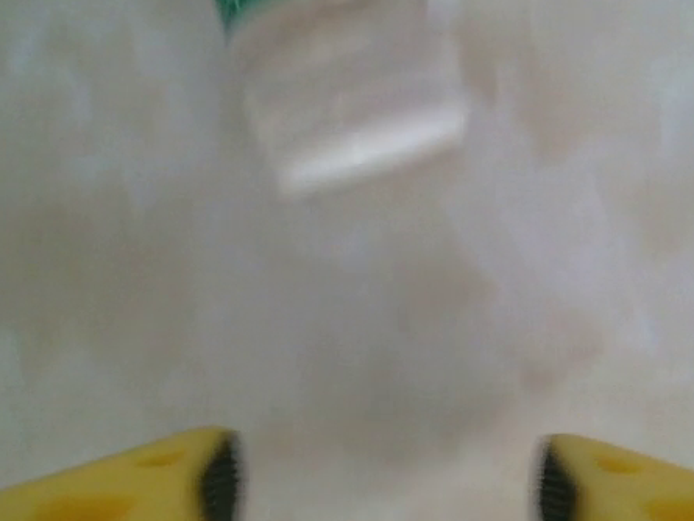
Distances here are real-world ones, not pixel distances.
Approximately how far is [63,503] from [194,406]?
6.6cm

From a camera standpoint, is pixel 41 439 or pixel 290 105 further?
pixel 41 439

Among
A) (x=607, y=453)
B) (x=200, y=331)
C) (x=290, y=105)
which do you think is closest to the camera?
(x=607, y=453)

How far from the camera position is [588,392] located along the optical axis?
129mm

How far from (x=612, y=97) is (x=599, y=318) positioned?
4.9 cm

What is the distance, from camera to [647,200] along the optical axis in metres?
0.130

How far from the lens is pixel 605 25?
134mm

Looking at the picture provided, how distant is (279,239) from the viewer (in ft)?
0.458

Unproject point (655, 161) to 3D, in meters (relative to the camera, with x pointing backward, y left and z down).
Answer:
(-0.130, -0.068, -0.022)

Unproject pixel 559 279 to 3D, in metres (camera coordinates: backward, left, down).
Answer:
(-0.131, -0.046, 0.004)

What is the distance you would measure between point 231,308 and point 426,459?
0.054 metres

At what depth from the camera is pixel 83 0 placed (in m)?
0.150

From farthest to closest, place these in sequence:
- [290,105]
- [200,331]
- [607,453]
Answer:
[200,331] → [290,105] → [607,453]

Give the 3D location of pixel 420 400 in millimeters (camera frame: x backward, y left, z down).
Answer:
(-134, -16, 30)

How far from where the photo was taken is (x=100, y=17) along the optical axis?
14.9 cm

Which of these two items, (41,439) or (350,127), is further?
(41,439)

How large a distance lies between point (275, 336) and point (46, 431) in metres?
0.057

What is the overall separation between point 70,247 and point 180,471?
86 mm

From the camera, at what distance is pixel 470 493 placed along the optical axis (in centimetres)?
13.1

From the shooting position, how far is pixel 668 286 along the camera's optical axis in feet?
0.421

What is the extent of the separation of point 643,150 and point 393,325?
6.7cm

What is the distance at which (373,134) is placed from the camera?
122 millimetres

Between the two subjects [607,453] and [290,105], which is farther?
[290,105]
